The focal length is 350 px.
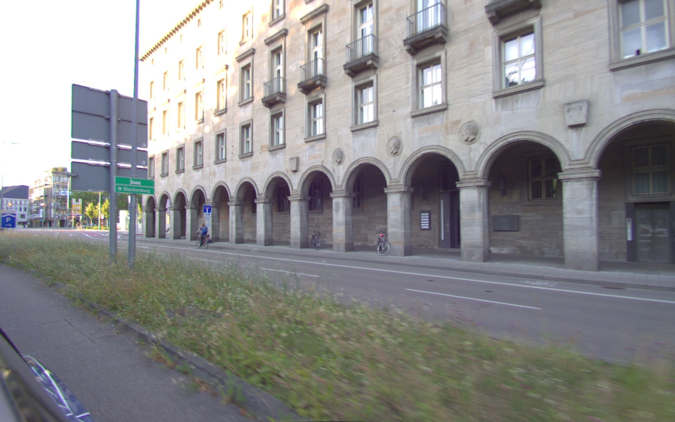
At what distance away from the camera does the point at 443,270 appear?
508 inches

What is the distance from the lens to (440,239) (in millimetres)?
18740

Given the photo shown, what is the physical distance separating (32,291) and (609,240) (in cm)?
1861

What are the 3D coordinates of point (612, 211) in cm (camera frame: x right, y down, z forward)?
(1112, 5, 1390)

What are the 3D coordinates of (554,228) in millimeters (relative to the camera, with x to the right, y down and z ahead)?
(9652, 779, 15262)

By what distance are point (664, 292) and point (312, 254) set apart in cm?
1365

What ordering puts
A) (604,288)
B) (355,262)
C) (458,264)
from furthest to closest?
(355,262) → (458,264) → (604,288)

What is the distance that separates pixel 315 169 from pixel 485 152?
964 cm

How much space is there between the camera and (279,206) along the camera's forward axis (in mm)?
28368

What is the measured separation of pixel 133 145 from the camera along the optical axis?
10.8 meters

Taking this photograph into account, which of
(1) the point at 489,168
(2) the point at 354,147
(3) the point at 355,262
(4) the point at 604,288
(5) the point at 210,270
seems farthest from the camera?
(2) the point at 354,147

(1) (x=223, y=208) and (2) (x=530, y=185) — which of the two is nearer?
(2) (x=530, y=185)

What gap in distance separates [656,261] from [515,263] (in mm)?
5260

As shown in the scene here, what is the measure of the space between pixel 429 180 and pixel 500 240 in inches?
189

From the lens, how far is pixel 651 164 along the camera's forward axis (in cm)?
1336

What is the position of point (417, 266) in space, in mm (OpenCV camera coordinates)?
(3370, 2164, 13925)

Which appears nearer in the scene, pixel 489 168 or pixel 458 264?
pixel 458 264

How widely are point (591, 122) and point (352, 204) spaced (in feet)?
36.4

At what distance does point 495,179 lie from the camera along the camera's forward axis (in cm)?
1695

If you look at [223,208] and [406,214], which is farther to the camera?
[223,208]

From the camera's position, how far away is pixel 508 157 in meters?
16.6

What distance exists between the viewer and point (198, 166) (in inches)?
1195

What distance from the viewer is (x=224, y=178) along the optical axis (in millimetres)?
27478
